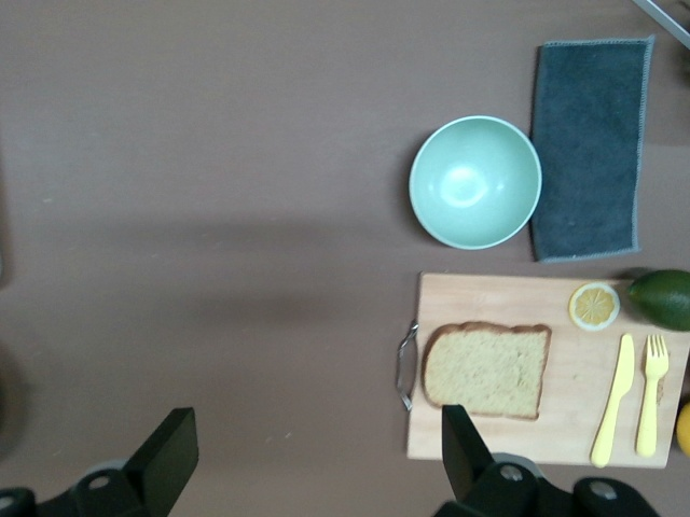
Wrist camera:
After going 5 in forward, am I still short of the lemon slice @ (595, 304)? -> Yes.
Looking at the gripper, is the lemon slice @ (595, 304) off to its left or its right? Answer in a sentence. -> The lemon slice @ (595, 304) is positioned to the gripper's right.
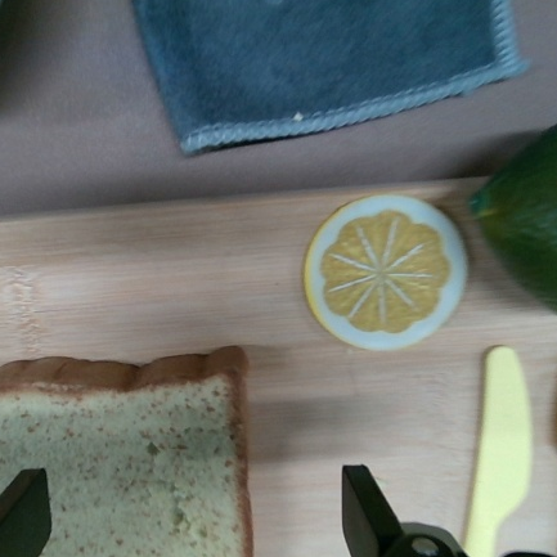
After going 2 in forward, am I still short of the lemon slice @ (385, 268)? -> No.
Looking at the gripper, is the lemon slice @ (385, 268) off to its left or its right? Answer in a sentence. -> The lemon slice @ (385, 268) is positioned to the gripper's right.
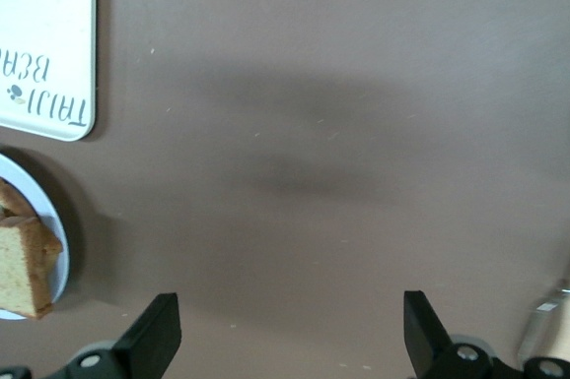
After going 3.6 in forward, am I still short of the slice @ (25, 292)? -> Yes.
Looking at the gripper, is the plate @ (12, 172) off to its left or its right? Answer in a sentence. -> The plate @ (12, 172) is positioned to the gripper's left.
